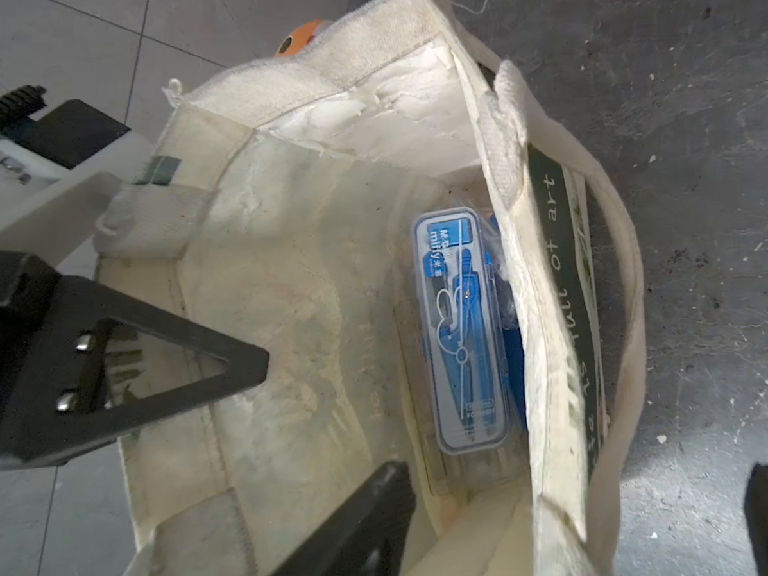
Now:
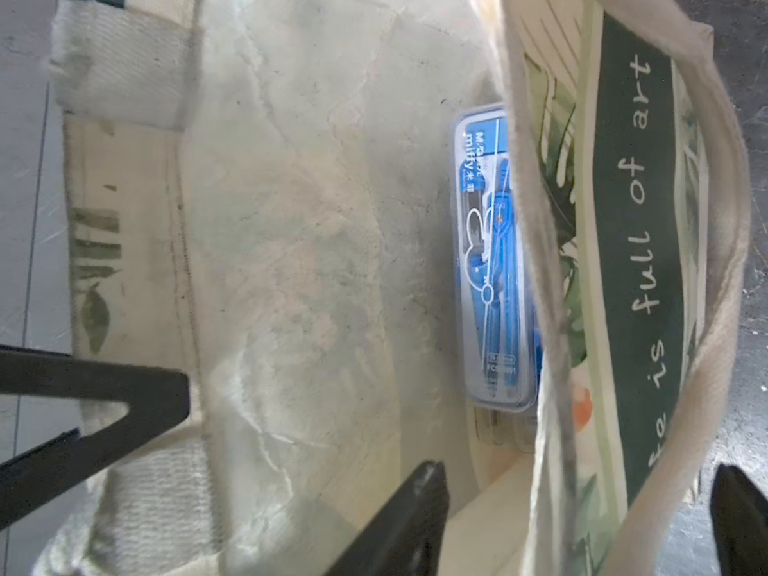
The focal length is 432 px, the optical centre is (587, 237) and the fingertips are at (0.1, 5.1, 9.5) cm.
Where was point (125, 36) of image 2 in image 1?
[163, 203]
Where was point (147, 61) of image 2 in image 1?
[173, 217]
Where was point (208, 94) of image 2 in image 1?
[207, 229]
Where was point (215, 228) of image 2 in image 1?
[214, 322]
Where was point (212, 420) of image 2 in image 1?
[233, 476]
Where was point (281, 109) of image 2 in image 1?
[258, 233]
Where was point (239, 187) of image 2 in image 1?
[228, 291]
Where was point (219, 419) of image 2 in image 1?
[239, 474]
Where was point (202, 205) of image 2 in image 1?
[201, 306]
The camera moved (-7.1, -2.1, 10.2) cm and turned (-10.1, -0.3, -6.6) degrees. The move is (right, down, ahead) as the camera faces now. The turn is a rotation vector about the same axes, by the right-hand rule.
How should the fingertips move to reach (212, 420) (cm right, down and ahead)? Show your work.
Same point in image 1: (233, 476)
Lens distortion: small, but non-square pixels can throw off triangulation
Estimated depth ≈ 16.1 cm
Right of the camera ≈ -14.0 cm
Down from the camera ≈ 6.4 cm
From the fingertips = (right, down, depth) - fingertips = (-14.0, 6.4, 16.1) - (0.1, 5.1, 9.5) = (-14.1, 1.3, 6.6) cm
Between the fingers? no
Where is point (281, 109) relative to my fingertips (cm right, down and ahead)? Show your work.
Same point in image 1: (258, 233)
Lens distortion: small, but non-square pixels can throw off triangulation
Estimated depth ≈ 18.7 cm
Right of the camera ≈ -13.2 cm
Down from the camera ≈ -5.2 cm
From the fingertips = (right, down, depth) - fingertips = (-13.2, -5.2, 18.7) - (0.1, 5.1, 9.5) = (-13.3, -10.3, 9.2) cm
Between the fingers? no
